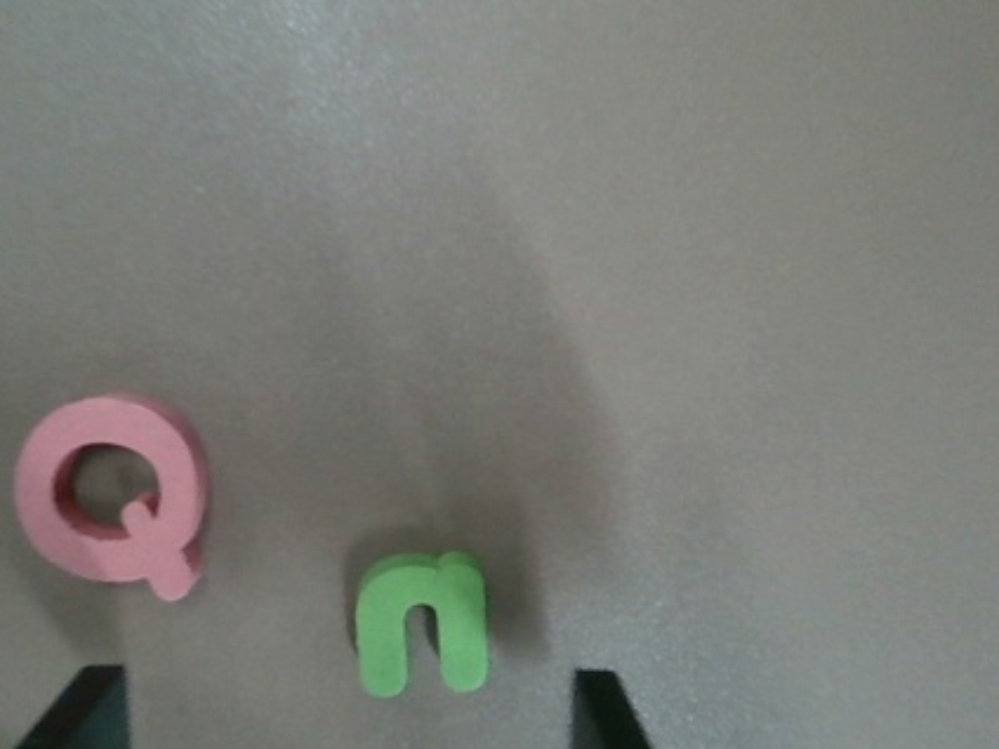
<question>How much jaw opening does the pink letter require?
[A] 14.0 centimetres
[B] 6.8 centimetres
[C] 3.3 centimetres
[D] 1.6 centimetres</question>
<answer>[C]</answer>
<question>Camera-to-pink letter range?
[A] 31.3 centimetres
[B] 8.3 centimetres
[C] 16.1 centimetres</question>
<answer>[C]</answer>
